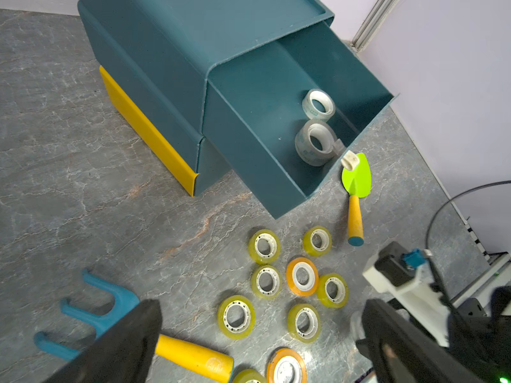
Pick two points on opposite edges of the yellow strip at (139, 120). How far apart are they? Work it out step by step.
Actual size ≈ 19.7 cm
Edges: (102, 77), (194, 184)
Size in the image = √((194 - 102)² + (184 - 77)²) = 141 px
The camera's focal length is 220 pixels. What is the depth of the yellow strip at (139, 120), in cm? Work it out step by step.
Depth = focal length · actual size / size in the image = 220 · 19.7 / 141 = 30.7 cm
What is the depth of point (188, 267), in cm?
30.1
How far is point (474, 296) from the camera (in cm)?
44.5
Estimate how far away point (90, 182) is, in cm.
30.5
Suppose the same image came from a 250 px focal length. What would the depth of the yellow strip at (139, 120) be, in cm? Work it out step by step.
Depth = focal length · actual size / size in the image = 250 · 19.7 / 141 = 34.9 cm
